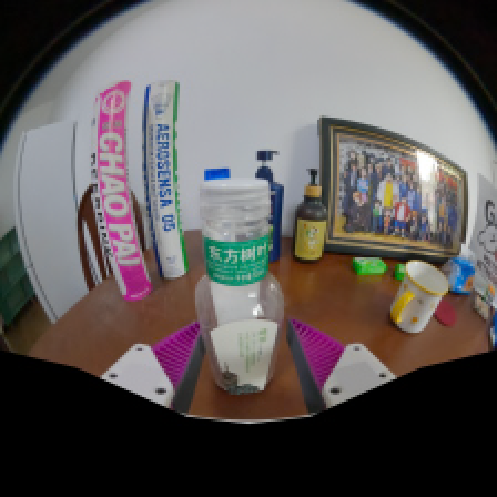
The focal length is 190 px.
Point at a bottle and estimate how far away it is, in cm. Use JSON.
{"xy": [240, 307], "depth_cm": 11.0}
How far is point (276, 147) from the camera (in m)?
0.48
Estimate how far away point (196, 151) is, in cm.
52.5
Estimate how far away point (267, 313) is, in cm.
11.4
